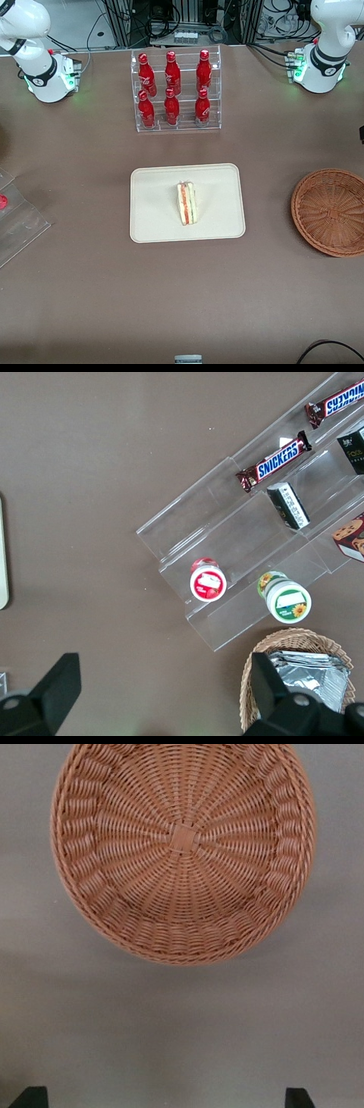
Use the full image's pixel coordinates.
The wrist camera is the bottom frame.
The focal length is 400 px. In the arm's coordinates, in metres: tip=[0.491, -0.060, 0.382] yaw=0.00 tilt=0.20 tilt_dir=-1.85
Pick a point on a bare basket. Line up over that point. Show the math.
Bare basket: pixel (185, 835)
Spot straight below the gripper: (204, 904)
Error right in the picture ≈ -0.022 m
Error up in the picture ≈ 0.083 m
Picture right, in the arm's axes = (cos(yaw), sin(yaw)) = (cos(0.00), sin(0.00)) = (1.000, 0.000)
Picture up, in the arm's axes = (-sin(yaw), cos(yaw)) = (0.000, 1.000)
Move = error right × picture right + error up × picture up = -0.022 × (1.000, 0.000) + 0.083 × (0.000, 1.000) = (-0.022, 0.083) m
Goal = tip + move = (0.491, -0.060) + (-0.022, 0.083) = (0.469, 0.023) m
Distance to move = √((-0.022)² + 0.083²) = 0.086 m
Lined up already (within 0.02 m)? 0.086 ≥ 0.02, so no
